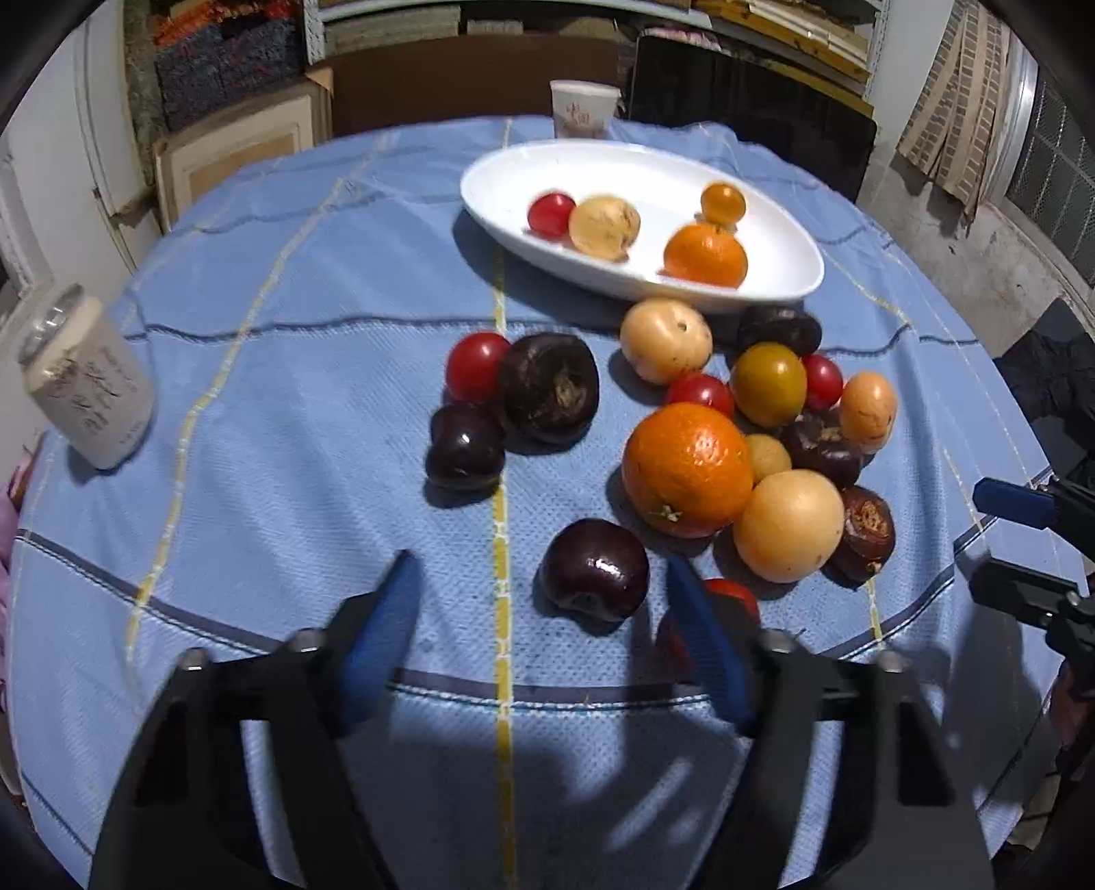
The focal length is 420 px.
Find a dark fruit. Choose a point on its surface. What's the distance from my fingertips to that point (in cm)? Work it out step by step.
Where the fingertips would meet: pixel (540, 561), depth ~ 13.1 cm
Dark fruit: pixel (595, 569), depth ~ 11.7 cm
Forward = object depth - fingertip depth = 11.7 - 13.1 = -1.4 cm
Right of the fingertips ~ 1.6 cm
Down from the fingertips ~ -0.1 cm
Straight-line distance = sqrt(forward**2 + right**2 + down**2) = sqrt((-1.4)**2 + 1.6**2 + (-0.1)**2) = 2.1 cm
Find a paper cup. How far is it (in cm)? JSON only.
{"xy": [583, 109], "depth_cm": 31.5}
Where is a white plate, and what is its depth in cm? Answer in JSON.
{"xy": [663, 183], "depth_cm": 31.4}
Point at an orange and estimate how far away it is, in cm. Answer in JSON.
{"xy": [686, 467], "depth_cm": 12.1}
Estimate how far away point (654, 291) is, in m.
0.179
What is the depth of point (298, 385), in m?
0.177
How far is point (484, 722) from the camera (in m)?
0.110
